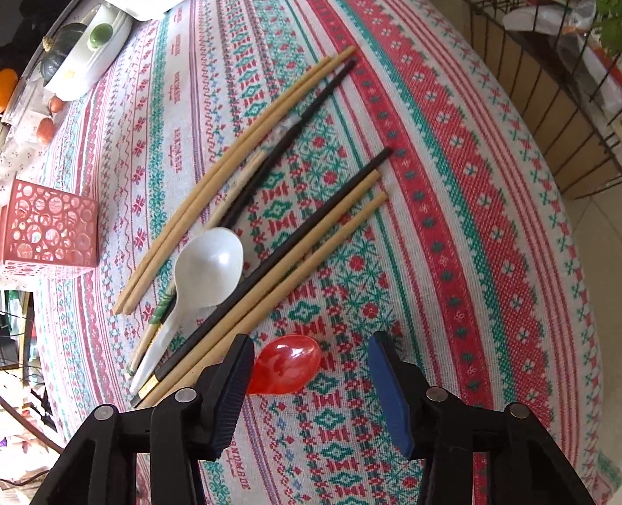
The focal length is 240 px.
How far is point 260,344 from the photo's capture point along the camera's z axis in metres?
0.147

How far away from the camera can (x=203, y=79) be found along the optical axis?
0.185 m

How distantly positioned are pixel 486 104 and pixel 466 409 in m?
0.139

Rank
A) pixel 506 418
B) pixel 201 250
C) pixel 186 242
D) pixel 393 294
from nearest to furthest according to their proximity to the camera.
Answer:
pixel 506 418 → pixel 393 294 → pixel 201 250 → pixel 186 242

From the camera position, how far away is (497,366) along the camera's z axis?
10.0 cm

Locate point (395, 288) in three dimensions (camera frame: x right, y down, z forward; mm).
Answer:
(37, 12, 123)

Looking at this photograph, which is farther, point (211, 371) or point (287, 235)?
point (287, 235)

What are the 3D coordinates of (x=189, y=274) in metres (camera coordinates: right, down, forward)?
(-0.070, 0.008, 0.152)

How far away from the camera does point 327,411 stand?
127mm

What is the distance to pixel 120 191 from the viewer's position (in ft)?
0.688

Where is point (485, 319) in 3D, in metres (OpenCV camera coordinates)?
(0.074, 0.025, 0.105)

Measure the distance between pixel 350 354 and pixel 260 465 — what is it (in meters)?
0.092

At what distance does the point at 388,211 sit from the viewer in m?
0.128

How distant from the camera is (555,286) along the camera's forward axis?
0.310ft

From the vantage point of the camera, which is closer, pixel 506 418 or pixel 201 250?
pixel 506 418

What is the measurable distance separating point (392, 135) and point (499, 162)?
0.055m

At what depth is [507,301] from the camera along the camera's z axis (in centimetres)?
10.2

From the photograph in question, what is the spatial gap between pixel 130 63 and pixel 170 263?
292 millimetres

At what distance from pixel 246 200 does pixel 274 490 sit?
17.6 cm

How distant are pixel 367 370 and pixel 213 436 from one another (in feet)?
0.261

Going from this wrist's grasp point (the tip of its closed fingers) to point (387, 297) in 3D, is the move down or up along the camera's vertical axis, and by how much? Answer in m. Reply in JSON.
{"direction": "up", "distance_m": 0.020}

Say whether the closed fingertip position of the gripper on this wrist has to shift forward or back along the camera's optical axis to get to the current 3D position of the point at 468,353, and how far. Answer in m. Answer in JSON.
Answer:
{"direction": "back", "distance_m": 0.024}

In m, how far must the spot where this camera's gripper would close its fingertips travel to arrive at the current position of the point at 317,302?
0.019

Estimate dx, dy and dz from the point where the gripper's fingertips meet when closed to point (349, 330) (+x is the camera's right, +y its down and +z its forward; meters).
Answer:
(0.016, -0.004, 0.000)

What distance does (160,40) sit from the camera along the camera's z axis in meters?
0.222

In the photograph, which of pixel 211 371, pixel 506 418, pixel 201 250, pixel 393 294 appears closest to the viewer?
pixel 506 418

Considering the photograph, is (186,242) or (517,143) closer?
(517,143)
